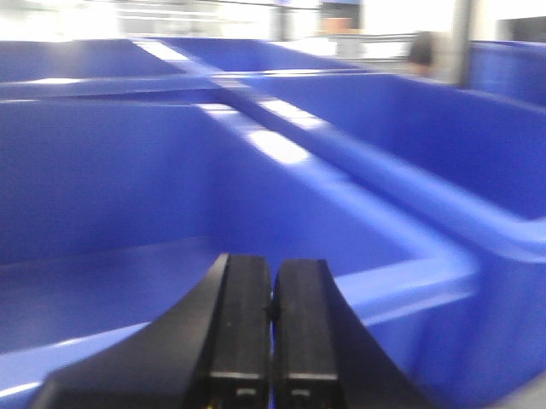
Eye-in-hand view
- Okay, the blue bin at pixel 171,187 versus the surface at 250,43: which one's closer to the camera?
Options: the surface at 250,43 | the blue bin at pixel 171,187
- the blue bin at pixel 171,187
- Okay, the surface at 138,145 versus the surface at 278,169: which one's closer to the camera?
Options: the surface at 278,169 | the surface at 138,145
- the surface at 278,169
- Okay, the surface at 261,114 versus the surface at 327,172: which one's closer to the camera?
Options: the surface at 261,114 | the surface at 327,172
- the surface at 327,172
- Okay, the surface at 304,63 versus the surface at 316,337: which one's closer to the camera?
Options: the surface at 304,63 | the surface at 316,337
- the surface at 316,337
- How long would a straight line from the surface at 138,145 to the blue bin at pixel 171,187 be?
Options: 4.8 inches | 9.8 inches | 2.3 inches
- 2.3 inches
